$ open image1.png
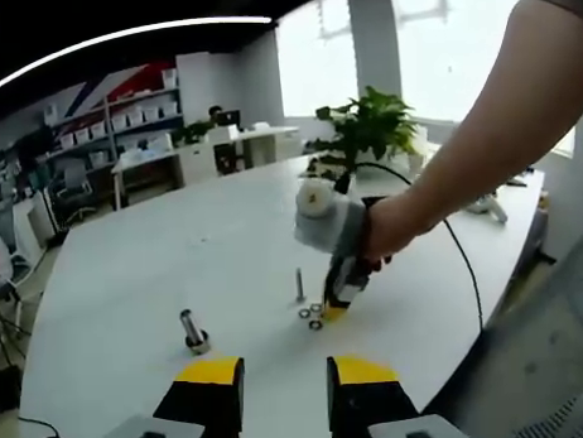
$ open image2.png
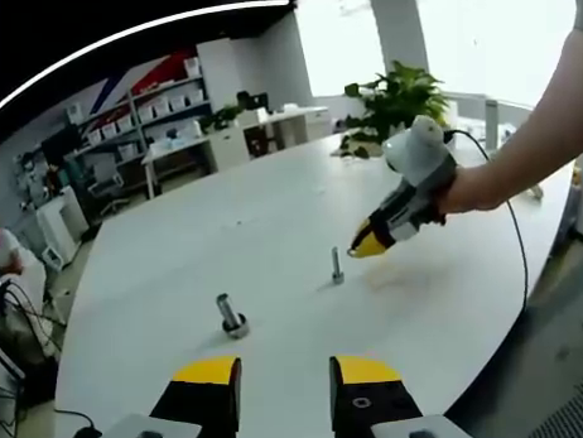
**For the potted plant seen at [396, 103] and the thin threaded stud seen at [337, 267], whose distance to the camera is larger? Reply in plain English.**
It's the potted plant.

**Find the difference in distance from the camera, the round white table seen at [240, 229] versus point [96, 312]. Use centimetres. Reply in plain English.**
It's 20 centimeters farther away.

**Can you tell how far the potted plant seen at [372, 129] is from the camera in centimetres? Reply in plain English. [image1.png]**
I'd say 89 centimeters.

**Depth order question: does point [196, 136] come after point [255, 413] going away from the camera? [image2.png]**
Yes.

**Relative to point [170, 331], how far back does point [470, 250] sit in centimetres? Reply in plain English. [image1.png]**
I'd say 13 centimeters.

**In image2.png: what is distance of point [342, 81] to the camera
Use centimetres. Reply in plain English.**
Close to 348 centimeters.

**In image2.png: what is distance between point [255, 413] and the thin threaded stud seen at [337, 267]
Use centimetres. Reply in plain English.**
Somewhere around 24 centimeters.

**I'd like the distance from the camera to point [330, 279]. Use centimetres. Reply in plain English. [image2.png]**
It's 42 centimeters away.

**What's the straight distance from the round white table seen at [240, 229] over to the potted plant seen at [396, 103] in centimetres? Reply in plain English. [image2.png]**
Just about 69 centimeters.

